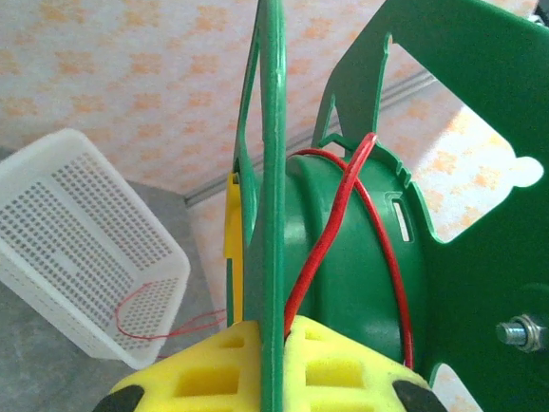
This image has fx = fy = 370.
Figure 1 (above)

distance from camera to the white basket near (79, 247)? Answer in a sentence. The camera sees the white basket near (79, 247) at a depth of 66.2 cm.
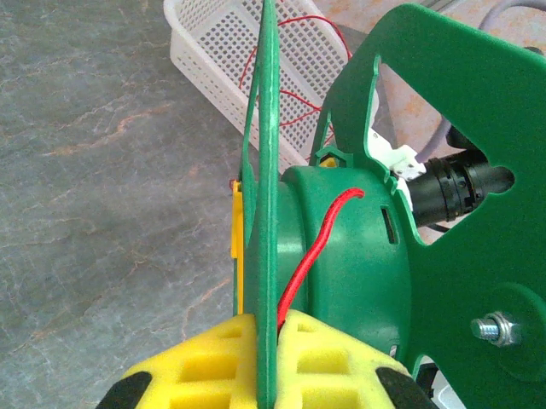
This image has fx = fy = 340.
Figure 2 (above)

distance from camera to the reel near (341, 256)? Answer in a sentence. Looking through the camera, the reel near (341, 256) is about 12.3 cm away.
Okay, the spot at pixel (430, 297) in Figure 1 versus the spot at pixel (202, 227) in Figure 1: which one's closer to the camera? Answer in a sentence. Comparing how far the spot at pixel (430, 297) in Figure 1 and the spot at pixel (202, 227) in Figure 1 are from the camera, the nearer is the spot at pixel (430, 297) in Figure 1.
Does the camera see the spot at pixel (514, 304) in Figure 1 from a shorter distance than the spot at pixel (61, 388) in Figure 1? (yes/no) Yes.
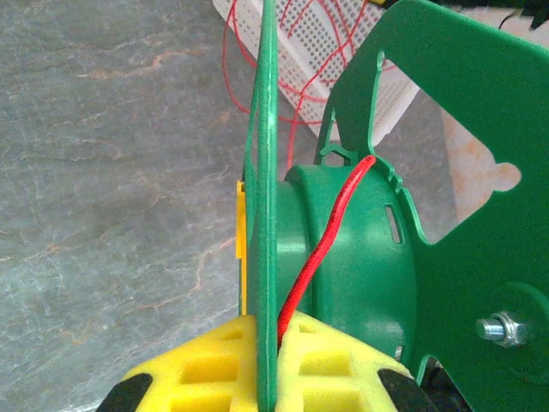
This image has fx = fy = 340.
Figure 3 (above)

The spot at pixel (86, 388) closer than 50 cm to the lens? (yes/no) Yes.
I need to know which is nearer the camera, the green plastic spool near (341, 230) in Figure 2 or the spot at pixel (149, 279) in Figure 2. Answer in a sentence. The nearer to the camera, of the green plastic spool near (341, 230) in Figure 2 and the spot at pixel (149, 279) in Figure 2, is the green plastic spool near (341, 230) in Figure 2.
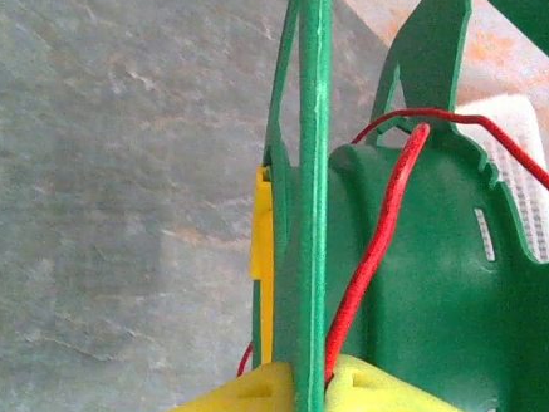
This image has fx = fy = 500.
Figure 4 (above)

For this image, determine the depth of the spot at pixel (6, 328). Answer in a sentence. The camera sees the spot at pixel (6, 328) at a depth of 32.8 cm.
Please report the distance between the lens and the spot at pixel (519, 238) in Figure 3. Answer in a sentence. The camera sees the spot at pixel (519, 238) in Figure 3 at a depth of 8.2 cm.
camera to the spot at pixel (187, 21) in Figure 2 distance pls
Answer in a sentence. The spot at pixel (187, 21) in Figure 2 has a depth from the camera of 48.5 cm.
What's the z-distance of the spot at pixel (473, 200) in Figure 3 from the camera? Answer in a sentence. The spot at pixel (473, 200) in Figure 3 lies at roughly 79.2 cm from the camera.
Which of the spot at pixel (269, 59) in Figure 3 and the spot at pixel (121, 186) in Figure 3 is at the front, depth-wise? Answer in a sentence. The nearer to the camera, of the spot at pixel (269, 59) in Figure 3 and the spot at pixel (121, 186) in Figure 3, is the spot at pixel (269, 59) in Figure 3.
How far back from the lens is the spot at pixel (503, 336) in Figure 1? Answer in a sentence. The z-distance from the camera to the spot at pixel (503, 336) in Figure 1 is 9.2 cm.
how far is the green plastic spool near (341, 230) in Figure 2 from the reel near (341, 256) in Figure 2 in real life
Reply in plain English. Straight-line distance, the reel near (341, 256) in Figure 2 to the green plastic spool near (341, 230) in Figure 2: 1.0 cm.
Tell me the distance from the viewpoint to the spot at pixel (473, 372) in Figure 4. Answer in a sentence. The estimated depth of the spot at pixel (473, 372) in Figure 4 from the camera is 12.1 cm.
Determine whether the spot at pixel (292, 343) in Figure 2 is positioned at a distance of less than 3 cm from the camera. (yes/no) No.
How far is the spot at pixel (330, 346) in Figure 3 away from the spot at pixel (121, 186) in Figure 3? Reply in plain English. Straight-line distance, the spot at pixel (330, 346) in Figure 3 to the spot at pixel (121, 186) in Figure 3: 38.1 cm.
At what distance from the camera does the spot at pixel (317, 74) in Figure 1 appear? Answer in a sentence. The camera sees the spot at pixel (317, 74) in Figure 1 at a depth of 73.2 cm.
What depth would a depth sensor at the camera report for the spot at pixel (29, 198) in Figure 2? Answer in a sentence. In camera coordinates, the spot at pixel (29, 198) in Figure 2 has a depth of 37.3 cm.
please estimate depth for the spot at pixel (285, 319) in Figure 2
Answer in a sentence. The distance between the lens and the spot at pixel (285, 319) in Figure 2 is 8.4 cm.
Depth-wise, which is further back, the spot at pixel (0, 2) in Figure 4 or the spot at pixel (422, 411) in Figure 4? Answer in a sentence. Between the spot at pixel (0, 2) in Figure 4 and the spot at pixel (422, 411) in Figure 4, the object deeper in the scene is the spot at pixel (0, 2) in Figure 4.
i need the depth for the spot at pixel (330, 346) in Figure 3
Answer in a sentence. In camera coordinates, the spot at pixel (330, 346) in Figure 3 has a depth of 7.2 cm.
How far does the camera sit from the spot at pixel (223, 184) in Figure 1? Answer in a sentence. The spot at pixel (223, 184) in Figure 1 appears at a camera distance of 104.9 cm.
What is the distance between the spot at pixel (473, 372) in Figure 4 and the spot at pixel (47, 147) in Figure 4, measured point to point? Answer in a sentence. Between the spot at pixel (473, 372) in Figure 4 and the spot at pixel (47, 147) in Figure 4, the distance is 31.6 cm.
